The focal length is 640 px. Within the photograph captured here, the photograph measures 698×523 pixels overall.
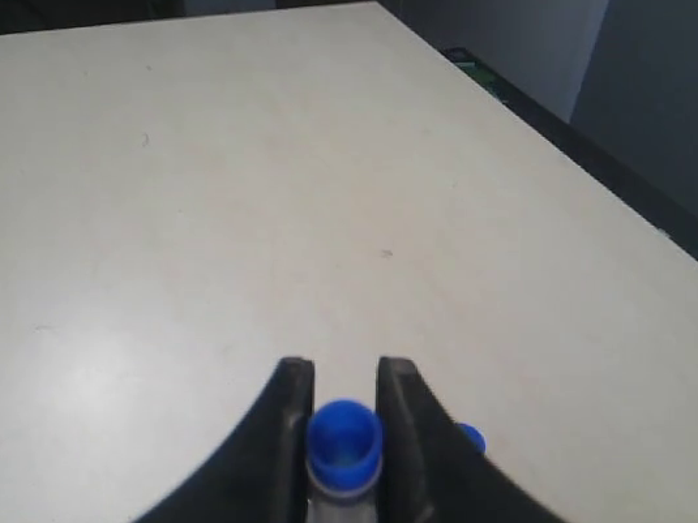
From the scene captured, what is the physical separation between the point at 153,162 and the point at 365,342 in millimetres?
225

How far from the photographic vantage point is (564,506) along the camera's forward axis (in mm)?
300

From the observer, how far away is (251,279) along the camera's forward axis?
0.39m

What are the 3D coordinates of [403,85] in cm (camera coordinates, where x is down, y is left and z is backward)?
(-16.5, -5.1, -59.7)

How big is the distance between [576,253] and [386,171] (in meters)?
0.15

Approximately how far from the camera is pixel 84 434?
0.31 meters

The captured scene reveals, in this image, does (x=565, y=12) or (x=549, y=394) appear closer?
(x=549, y=394)

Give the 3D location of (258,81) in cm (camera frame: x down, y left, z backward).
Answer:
(-16.4, 8.2, -57.9)

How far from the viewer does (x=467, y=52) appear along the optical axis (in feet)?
3.60

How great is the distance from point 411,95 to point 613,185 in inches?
15.09

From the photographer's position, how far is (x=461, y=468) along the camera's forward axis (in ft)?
0.27

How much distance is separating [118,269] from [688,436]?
32.7cm

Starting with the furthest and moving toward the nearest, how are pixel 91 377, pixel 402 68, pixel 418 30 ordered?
pixel 418 30
pixel 402 68
pixel 91 377

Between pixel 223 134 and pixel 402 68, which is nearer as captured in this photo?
pixel 223 134

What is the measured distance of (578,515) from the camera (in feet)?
0.98

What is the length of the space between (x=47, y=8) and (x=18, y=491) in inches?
57.81

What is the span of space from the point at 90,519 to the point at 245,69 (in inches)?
16.84

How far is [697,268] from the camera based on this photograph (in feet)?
1.42

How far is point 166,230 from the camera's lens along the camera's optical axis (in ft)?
1.37

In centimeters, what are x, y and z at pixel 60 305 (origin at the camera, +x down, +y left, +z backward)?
(2.5, 16.1, -36.5)

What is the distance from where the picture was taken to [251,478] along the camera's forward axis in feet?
0.26

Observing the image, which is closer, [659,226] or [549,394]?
[549,394]

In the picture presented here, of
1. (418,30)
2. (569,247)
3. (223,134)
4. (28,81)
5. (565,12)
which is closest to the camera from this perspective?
(569,247)
